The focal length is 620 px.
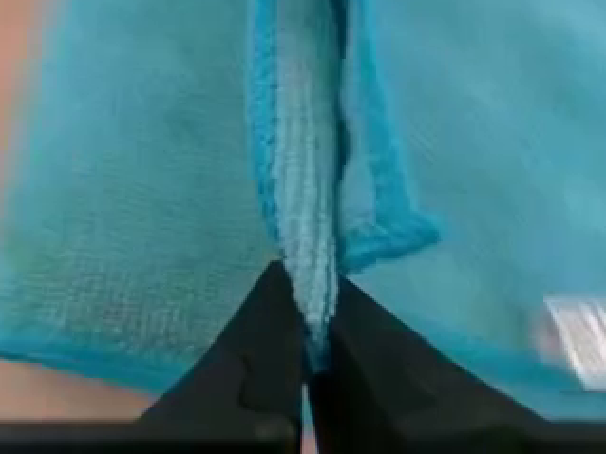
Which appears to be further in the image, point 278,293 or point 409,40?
point 409,40

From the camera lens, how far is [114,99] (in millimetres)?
149

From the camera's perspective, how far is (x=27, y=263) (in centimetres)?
13.7

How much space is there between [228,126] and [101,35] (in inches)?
1.61

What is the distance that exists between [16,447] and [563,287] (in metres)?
0.149

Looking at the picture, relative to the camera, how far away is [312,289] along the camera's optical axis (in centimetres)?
9.1

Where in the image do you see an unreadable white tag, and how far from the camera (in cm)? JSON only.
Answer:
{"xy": [605, 342], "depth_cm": 15.6}

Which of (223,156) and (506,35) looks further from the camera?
(506,35)

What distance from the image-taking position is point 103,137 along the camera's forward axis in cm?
14.6

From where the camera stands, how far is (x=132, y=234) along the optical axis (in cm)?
14.2

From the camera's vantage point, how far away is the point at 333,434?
8.3cm

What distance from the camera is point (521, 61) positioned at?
172 mm

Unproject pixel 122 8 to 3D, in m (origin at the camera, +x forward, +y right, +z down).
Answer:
(0.154, -0.047, -0.057)

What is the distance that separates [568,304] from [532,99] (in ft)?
0.180

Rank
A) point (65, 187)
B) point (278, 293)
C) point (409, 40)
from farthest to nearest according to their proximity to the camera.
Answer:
1. point (409, 40)
2. point (65, 187)
3. point (278, 293)

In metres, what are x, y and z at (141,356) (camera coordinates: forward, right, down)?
(0.136, -0.036, 0.028)

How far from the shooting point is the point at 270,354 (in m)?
0.070

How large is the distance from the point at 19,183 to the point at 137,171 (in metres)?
0.028
